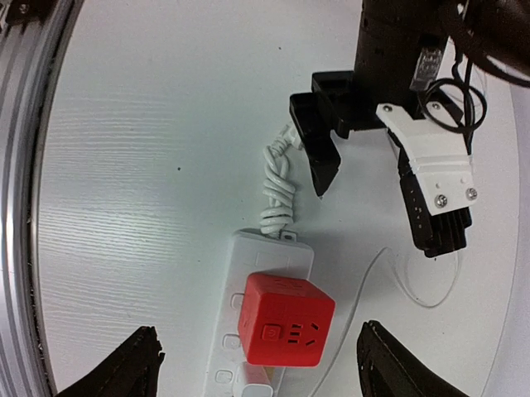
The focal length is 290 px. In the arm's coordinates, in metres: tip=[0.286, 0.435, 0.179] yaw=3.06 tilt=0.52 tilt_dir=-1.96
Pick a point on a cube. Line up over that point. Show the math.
Cube: at (286, 321)
Where the gripper would land: (227, 264)
Offset right in the picture ≈ 0.038 m
Offset up in the picture ≈ -0.032 m
Picture right, in the arm's axes = (cos(yaw), sin(yaw)) = (cos(3.06), sin(3.06)) = (-0.997, 0.082)
Picture up, in the arm's axes = (-sin(yaw), cos(yaw)) = (-0.082, -0.997)
Move = offset right * picture right + offset up * picture up = 0.038 * (-0.997, 0.082) + (-0.032) * (-0.082, -0.997) = (-0.035, 0.035) m
Goal = tip + move = (0.286, 0.435) + (-0.035, 0.035) = (0.251, 0.470) m
Length of the move = sqrt((-0.035)^2 + 0.035^2) = 0.049 m
Already lined up (within 0.02 m)? 0.049 >= 0.02, so no
